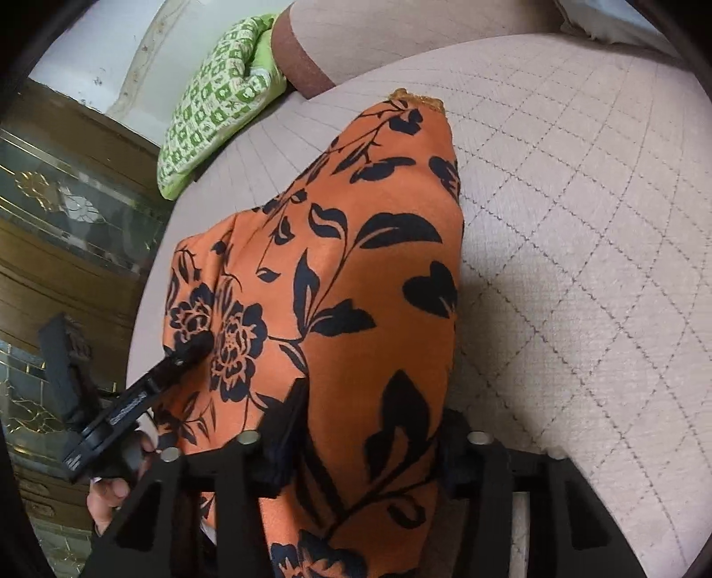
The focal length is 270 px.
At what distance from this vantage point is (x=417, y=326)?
0.093m

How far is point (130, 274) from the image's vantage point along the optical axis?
34.46 inches

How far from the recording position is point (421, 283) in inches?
3.86

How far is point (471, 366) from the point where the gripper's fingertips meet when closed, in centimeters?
5.8

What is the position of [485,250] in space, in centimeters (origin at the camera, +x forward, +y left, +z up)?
(15.1, -7.4, 3.6)

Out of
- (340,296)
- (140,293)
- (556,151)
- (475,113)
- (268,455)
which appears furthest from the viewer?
(140,293)

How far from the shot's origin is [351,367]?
8.9 cm

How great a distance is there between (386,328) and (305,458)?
0.053 metres

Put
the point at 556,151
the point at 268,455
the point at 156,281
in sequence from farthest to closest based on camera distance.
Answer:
the point at 156,281
the point at 556,151
the point at 268,455

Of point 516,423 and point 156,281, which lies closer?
point 516,423

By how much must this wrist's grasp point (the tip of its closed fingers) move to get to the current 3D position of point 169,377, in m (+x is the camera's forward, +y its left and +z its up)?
(0.031, 0.141, -0.013)

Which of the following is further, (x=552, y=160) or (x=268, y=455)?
(x=552, y=160)

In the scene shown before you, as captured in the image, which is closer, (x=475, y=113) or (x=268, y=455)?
(x=268, y=455)

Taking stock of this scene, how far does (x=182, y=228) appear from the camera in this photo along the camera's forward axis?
1.723 ft

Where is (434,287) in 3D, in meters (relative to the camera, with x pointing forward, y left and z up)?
(0.099, -0.027, 0.008)

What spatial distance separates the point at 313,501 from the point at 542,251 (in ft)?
0.540

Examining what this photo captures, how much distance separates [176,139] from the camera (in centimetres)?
48.4

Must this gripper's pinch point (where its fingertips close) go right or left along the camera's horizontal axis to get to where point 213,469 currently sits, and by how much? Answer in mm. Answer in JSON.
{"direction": "left", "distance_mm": 45}

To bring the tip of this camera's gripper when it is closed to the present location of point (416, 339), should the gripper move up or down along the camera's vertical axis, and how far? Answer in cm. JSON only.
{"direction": "up", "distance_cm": 2.6}

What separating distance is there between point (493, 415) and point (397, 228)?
101 mm

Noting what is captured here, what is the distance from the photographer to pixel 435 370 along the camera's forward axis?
91 millimetres

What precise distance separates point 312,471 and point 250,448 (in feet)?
0.076

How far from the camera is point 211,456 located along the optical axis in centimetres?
6.7

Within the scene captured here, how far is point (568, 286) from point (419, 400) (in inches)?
4.17

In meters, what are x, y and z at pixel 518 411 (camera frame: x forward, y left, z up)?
(0.113, -0.077, -0.051)

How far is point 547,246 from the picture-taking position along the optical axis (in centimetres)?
12.9

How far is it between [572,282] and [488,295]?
0.167ft
